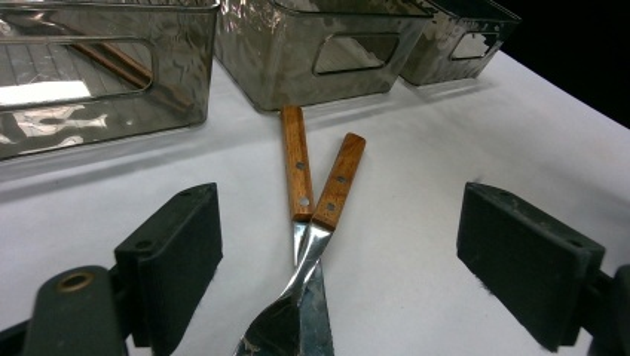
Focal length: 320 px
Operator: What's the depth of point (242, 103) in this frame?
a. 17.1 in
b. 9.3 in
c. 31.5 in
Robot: b
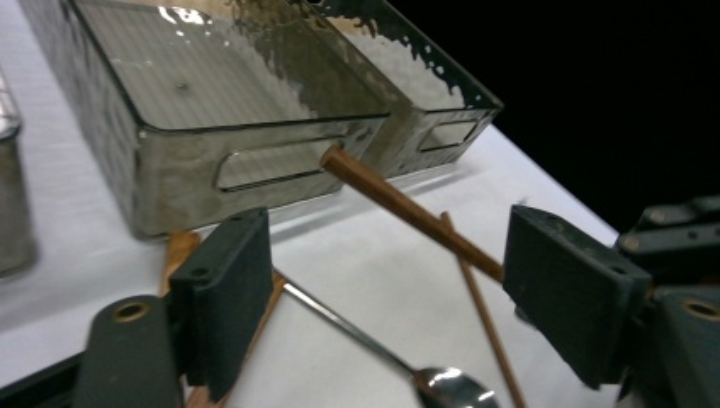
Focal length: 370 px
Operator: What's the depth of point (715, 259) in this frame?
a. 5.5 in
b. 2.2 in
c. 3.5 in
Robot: a
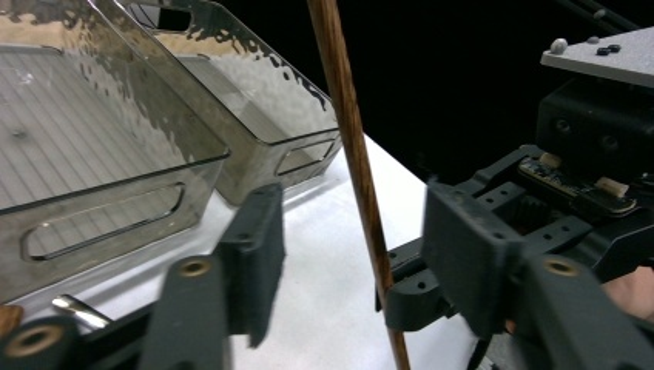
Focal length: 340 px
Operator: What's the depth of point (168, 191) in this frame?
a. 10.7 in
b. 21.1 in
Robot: a
